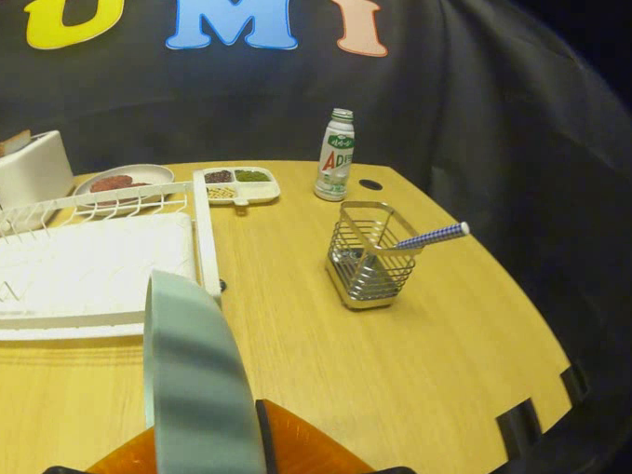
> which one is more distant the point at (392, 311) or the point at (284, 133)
the point at (284, 133)
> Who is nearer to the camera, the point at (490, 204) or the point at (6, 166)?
the point at (6, 166)
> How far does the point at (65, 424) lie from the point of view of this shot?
146 millimeters
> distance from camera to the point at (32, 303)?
241 millimeters
